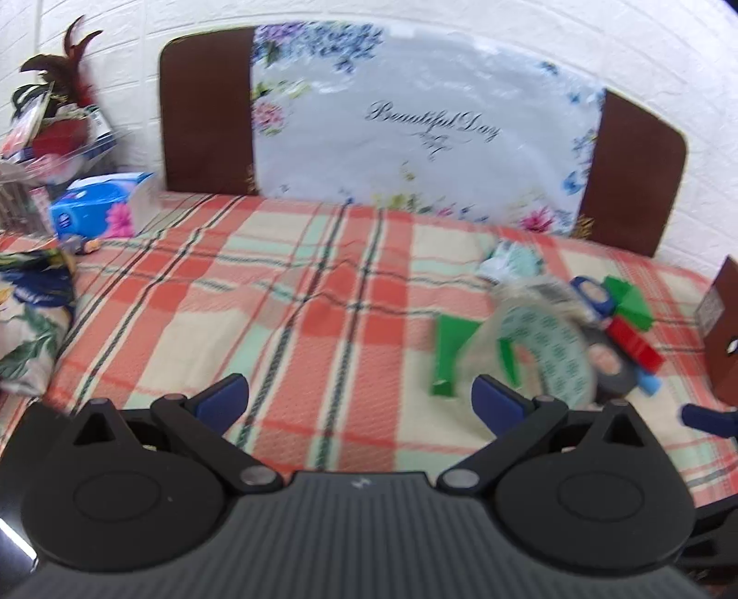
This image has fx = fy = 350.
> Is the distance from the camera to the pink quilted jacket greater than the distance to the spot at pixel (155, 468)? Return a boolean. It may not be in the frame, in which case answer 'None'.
None
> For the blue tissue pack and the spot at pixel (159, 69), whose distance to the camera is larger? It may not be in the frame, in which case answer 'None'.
It would be the spot at pixel (159, 69).
